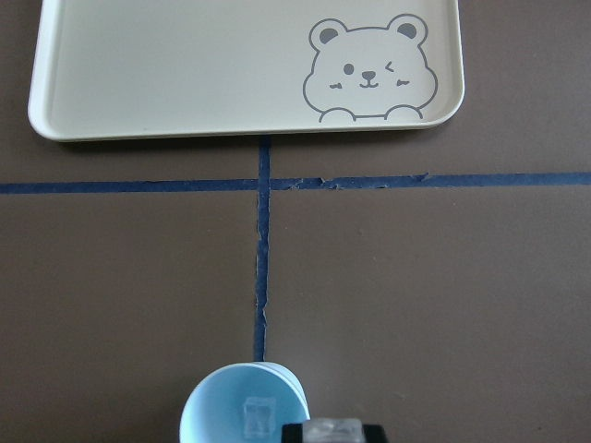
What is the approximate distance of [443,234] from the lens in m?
0.336

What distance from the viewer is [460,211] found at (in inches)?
13.30

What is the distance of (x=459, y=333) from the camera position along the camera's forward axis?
321 millimetres

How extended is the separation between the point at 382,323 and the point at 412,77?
206 mm

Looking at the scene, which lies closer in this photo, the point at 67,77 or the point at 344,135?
the point at 344,135

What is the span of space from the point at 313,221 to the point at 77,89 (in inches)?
9.90

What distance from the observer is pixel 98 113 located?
385 mm

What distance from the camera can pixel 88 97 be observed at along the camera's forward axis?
1.277ft

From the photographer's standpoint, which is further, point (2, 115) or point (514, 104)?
point (2, 115)

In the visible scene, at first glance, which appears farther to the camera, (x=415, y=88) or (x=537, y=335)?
(x=415, y=88)

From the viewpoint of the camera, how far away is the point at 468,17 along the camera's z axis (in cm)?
36.8

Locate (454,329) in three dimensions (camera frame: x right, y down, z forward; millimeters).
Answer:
(119, 83, 322)

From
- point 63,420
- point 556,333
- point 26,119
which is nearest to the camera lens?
point 556,333

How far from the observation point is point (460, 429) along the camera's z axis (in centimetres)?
30.9

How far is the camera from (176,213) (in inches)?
14.24

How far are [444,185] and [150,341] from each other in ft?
0.877

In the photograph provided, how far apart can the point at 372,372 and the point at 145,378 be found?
178 mm

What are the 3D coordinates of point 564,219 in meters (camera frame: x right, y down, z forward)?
(0.207, -0.001, 0.329)

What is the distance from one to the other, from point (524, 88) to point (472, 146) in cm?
6.7

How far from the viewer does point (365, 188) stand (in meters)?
0.349

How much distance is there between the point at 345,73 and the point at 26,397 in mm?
378

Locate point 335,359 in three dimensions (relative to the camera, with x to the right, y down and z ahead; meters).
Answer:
(0.030, 0.107, 0.327)

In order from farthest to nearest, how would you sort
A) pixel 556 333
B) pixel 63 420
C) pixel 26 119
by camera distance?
pixel 26 119 > pixel 63 420 > pixel 556 333
